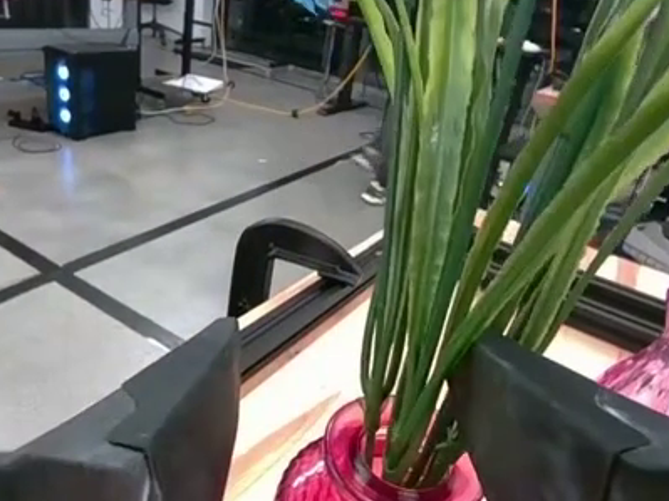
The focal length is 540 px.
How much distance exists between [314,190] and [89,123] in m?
1.342

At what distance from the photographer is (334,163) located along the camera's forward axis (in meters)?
3.361

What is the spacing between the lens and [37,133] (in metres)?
2.983

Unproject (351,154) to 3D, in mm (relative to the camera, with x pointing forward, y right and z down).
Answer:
(3551, 99, -621)

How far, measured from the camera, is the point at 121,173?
2.683m

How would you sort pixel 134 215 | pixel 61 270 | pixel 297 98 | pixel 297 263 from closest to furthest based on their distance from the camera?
1. pixel 297 263
2. pixel 61 270
3. pixel 134 215
4. pixel 297 98

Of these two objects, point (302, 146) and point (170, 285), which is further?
point (302, 146)

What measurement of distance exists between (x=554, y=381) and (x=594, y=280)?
44.9 cm

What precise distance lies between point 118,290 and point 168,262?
0.266 metres

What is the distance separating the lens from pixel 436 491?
11.3 cm

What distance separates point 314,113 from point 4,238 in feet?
9.227

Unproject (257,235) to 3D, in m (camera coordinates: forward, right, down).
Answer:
(0.414, -0.060, -0.012)

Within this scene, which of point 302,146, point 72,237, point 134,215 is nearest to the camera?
point 72,237

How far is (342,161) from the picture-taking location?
342.1 cm

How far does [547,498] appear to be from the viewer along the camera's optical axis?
0.238 feet

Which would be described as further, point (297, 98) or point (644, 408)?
point (297, 98)

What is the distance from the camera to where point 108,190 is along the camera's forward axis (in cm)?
247.4

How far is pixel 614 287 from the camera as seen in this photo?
18.98 inches

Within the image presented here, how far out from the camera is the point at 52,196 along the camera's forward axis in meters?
2.320

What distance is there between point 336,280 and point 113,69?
10.009 feet

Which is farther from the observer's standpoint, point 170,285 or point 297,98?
point 297,98

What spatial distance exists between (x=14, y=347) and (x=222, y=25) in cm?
418.9

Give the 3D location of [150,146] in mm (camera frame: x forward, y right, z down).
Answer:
(3073, -1074, -603)
